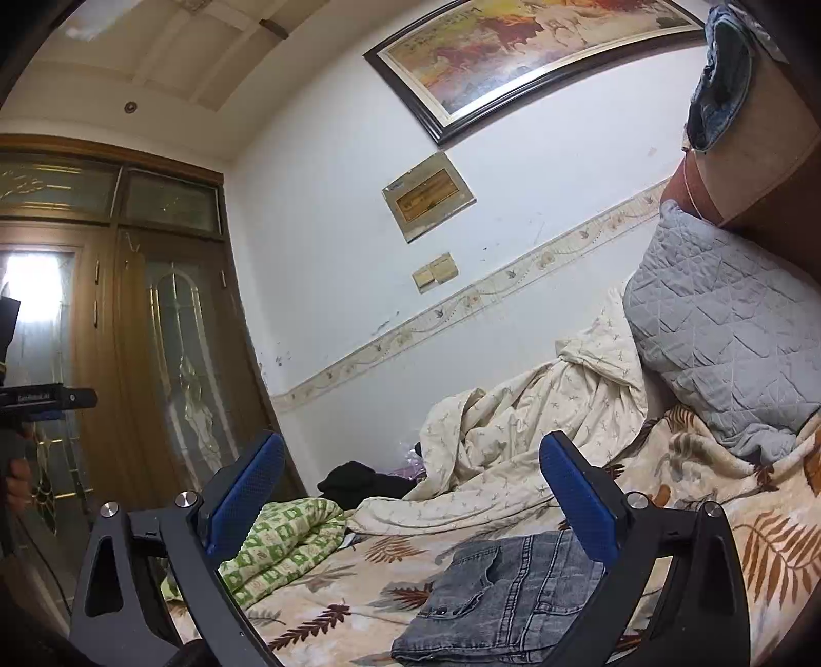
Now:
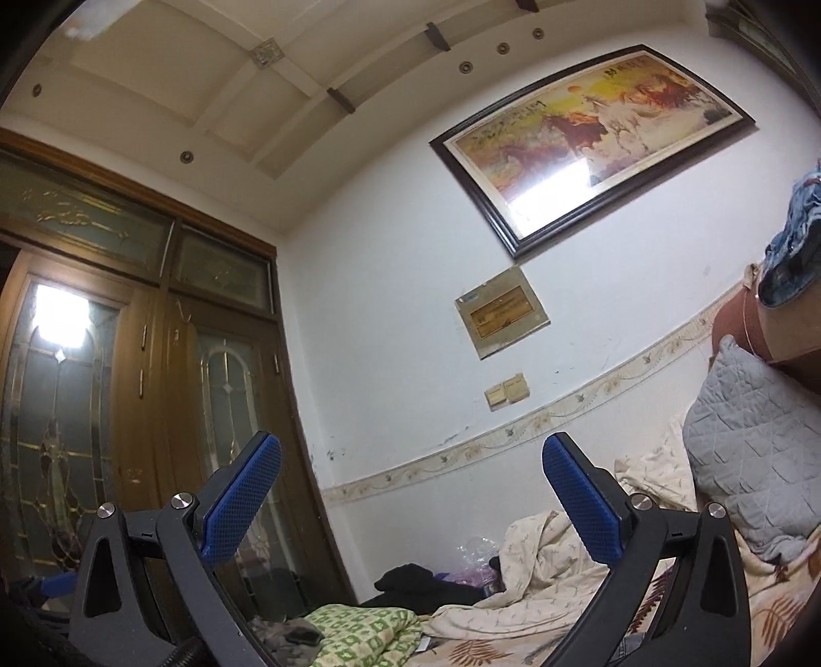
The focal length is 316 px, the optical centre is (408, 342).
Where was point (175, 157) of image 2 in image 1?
[119, 110]
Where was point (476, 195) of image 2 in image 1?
[404, 94]
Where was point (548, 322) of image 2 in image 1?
[473, 200]
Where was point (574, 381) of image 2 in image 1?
[504, 257]
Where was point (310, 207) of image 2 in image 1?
[254, 132]
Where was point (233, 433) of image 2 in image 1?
[182, 346]
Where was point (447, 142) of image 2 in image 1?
[380, 53]
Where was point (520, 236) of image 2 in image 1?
[444, 124]
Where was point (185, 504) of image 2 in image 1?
on the gripper
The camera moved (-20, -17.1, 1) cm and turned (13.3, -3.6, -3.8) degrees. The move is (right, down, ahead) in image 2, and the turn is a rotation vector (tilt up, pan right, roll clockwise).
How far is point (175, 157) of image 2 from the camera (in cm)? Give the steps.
Match in image 1: (119, 110)
Lens distortion: too large to triangulate
Estimated depth ≈ 132.1 cm
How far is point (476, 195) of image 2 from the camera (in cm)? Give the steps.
Match in image 1: (404, 94)
Lens distortion: too large to triangulate
Estimated depth ≈ 139.9 cm
